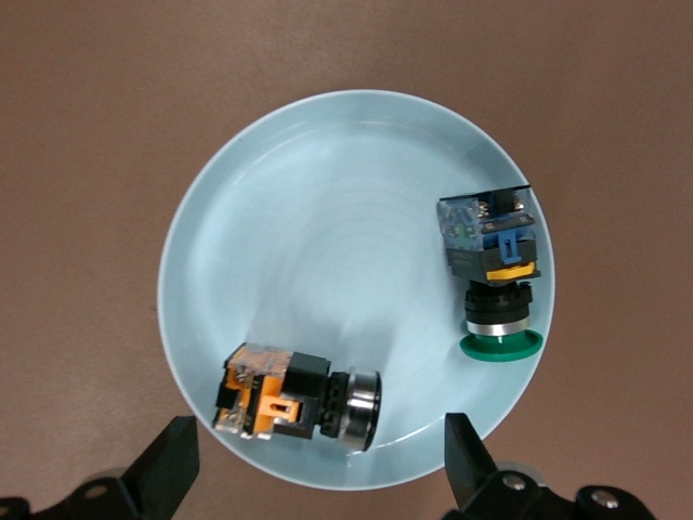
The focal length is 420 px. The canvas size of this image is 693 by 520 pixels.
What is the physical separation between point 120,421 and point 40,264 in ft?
0.262

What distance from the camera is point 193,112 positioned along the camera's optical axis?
0.186m

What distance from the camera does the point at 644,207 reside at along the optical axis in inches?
9.17

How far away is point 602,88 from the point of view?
221 mm

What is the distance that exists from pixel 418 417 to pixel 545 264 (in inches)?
4.01

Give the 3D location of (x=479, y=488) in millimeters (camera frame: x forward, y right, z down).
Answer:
(112, 35, 60)

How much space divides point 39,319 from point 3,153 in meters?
0.072

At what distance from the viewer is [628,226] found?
23.2cm

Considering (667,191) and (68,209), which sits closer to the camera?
(68,209)

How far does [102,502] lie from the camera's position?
0.099m

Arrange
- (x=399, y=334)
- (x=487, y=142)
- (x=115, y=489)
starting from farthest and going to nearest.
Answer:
(x=399, y=334) > (x=487, y=142) > (x=115, y=489)

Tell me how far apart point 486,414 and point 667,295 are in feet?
0.429

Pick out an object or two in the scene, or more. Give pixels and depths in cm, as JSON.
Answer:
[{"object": "orange switch", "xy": [295, 394], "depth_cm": 16.9}]

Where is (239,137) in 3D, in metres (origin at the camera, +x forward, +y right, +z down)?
(0.170, -0.045, -0.052)

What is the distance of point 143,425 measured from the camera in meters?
0.197

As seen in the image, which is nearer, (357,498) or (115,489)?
(115,489)

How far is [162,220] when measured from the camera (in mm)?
189

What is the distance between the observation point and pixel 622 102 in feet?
0.733
